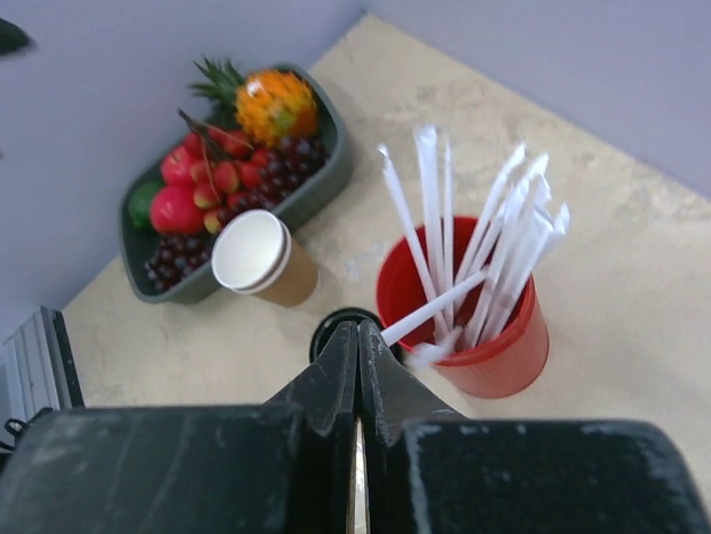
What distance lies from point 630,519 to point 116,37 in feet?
2.366

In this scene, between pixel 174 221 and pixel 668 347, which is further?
pixel 174 221

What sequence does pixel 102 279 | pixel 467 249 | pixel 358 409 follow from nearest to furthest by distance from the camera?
pixel 358 409
pixel 467 249
pixel 102 279

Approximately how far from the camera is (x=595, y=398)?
0.368 metres

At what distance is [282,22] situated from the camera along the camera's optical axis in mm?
690

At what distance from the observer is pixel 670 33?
1.027 ft

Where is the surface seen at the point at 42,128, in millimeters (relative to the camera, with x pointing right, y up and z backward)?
(-419, 185, -609)

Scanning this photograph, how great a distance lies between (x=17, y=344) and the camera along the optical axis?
0.763 metres

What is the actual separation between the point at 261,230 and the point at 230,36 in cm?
36.3

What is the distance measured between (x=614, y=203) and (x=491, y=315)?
217 mm

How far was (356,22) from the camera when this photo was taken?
2.463 feet

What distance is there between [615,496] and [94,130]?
0.755m

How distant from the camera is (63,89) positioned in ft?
1.951

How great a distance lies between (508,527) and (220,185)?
24.30 inches

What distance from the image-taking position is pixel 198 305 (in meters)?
0.618

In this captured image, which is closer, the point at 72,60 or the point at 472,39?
the point at 472,39

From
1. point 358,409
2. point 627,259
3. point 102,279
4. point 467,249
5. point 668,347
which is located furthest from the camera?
point 102,279

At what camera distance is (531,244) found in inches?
9.56

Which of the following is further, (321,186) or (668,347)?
(321,186)

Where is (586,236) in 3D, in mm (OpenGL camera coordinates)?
(222, 29, -426)

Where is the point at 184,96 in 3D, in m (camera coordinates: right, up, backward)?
(-0.255, 0.254, -0.680)

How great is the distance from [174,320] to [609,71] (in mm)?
582

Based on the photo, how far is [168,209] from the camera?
616 millimetres
